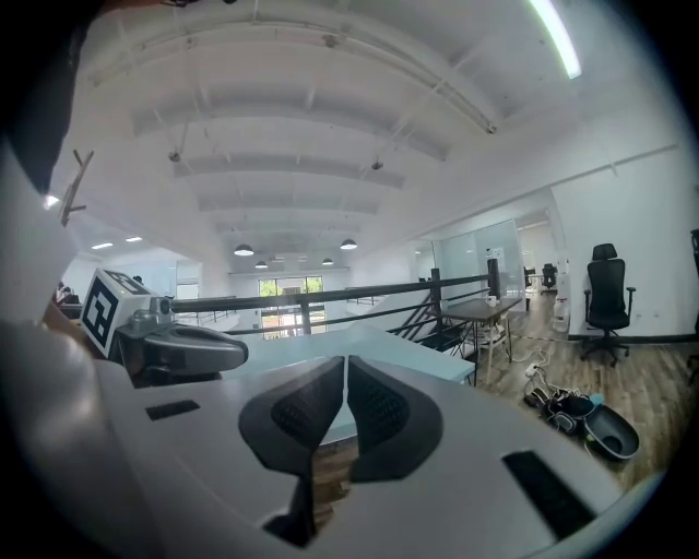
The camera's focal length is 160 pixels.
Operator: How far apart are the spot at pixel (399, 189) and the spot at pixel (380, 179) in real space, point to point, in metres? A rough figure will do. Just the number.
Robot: 0.7
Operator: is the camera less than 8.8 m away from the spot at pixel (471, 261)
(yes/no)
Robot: Yes
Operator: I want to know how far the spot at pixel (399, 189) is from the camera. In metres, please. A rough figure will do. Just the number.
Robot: 4.1
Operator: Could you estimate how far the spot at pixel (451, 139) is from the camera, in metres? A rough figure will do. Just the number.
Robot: 2.3
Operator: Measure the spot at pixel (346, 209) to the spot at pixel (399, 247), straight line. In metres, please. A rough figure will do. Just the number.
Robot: 2.1
